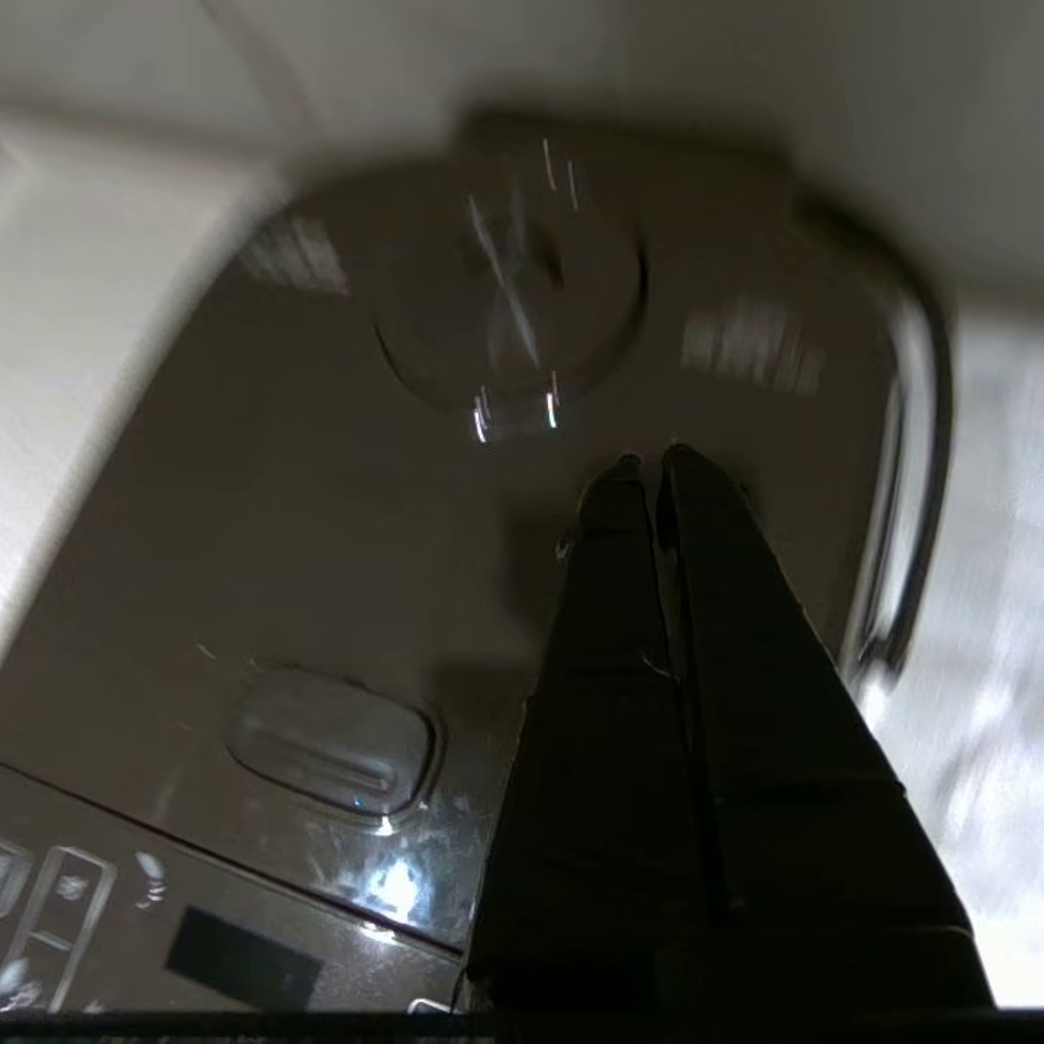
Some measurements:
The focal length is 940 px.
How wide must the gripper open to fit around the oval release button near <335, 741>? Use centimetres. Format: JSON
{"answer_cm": 3.1}
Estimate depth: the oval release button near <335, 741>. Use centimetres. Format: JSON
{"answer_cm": 24.6}
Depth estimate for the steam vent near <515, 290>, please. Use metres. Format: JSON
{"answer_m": 0.287}
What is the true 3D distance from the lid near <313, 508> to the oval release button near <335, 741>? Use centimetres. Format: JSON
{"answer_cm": 6.9}
